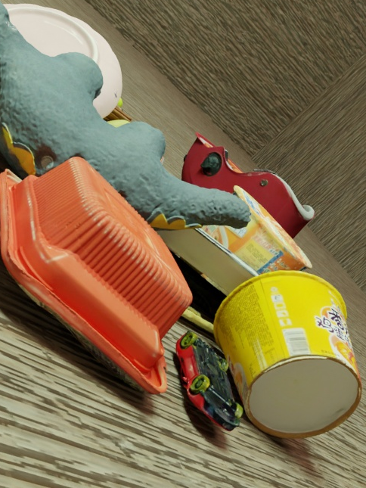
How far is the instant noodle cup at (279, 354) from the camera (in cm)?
67.7
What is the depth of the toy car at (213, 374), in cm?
58.4
